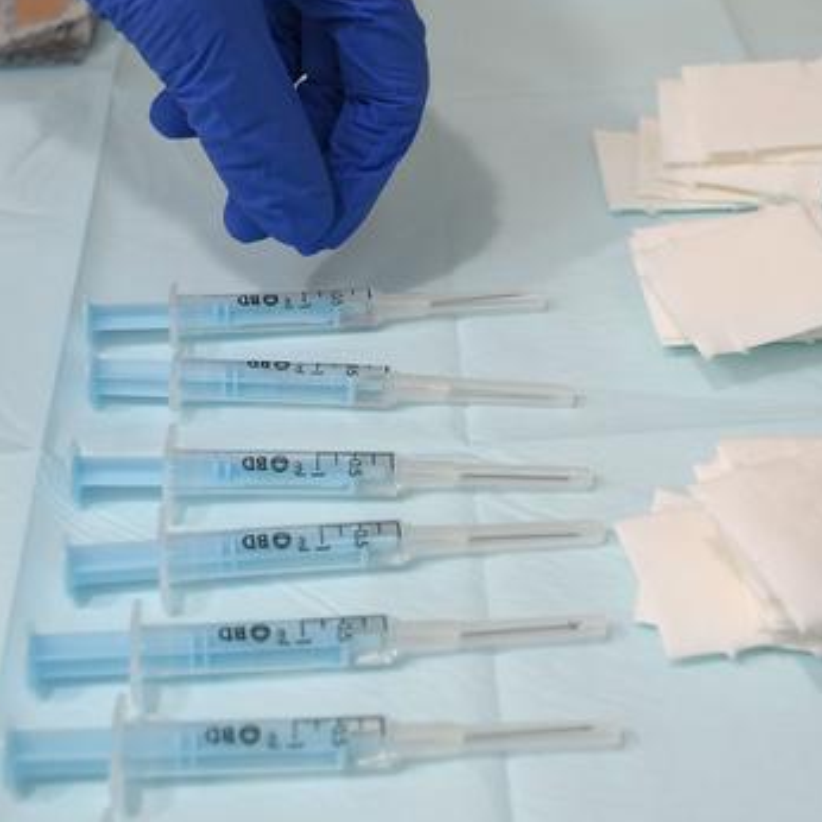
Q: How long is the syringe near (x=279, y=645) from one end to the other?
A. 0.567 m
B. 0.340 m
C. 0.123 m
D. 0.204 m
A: C
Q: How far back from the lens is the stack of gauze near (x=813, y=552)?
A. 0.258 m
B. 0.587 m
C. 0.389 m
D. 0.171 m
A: C
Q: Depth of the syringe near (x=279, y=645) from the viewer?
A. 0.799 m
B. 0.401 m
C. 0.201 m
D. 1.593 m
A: B
